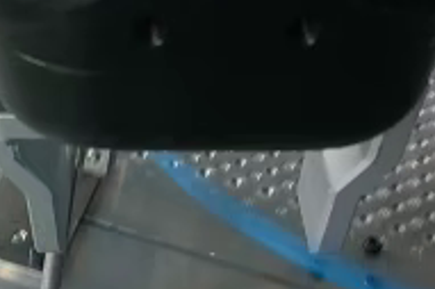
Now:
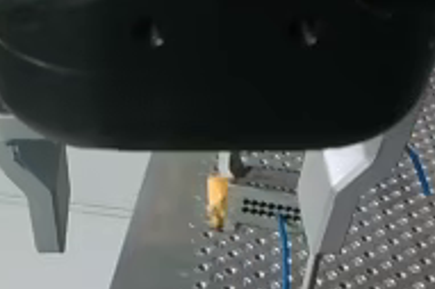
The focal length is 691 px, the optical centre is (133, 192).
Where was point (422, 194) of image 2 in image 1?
hidden
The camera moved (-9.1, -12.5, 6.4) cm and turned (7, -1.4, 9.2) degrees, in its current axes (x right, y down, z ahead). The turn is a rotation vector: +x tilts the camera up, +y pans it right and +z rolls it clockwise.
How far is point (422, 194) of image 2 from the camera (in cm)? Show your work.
Match in image 1: hidden, so can't triangulate
Estimated depth ≈ 59.0 cm
